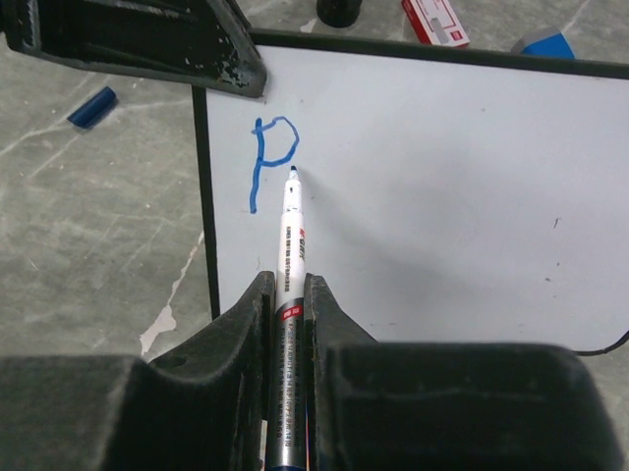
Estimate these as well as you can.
What distance is the spot at (408, 150) from the camera at in inches? -> Around 8.1 in.
If you measured from the camera, how much farther would the spot at (515, 313) be than the spot at (552, 192) in inches? -> It's 2.5 in deeper.
I'm wondering how far the spot at (552, 192) is from the spot at (408, 150). Answer in inches. -> About 3.3 in apart.
For the spot at (210, 150) and the spot at (94, 26), which is farther from the camera? -> It would be the spot at (210, 150).
please estimate depth for the spot at (253, 373)
Answer in inches. -> It's about 3.6 in away.
Estimate depth: the spot at (245, 205). Answer in inches. -> 8.9 in, roughly.
